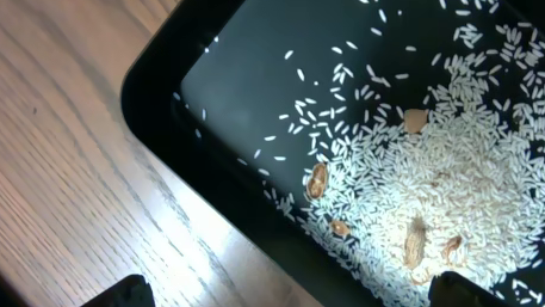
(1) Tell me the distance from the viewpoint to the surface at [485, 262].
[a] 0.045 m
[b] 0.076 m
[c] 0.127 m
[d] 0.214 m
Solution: d
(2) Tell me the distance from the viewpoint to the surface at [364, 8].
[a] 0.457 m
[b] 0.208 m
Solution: b
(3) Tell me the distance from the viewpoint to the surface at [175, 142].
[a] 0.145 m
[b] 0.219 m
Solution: b
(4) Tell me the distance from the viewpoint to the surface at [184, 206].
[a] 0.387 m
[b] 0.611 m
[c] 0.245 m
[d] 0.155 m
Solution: c
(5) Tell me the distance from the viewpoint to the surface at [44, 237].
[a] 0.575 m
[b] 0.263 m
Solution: b
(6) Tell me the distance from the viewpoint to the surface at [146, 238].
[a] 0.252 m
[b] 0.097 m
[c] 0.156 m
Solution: a
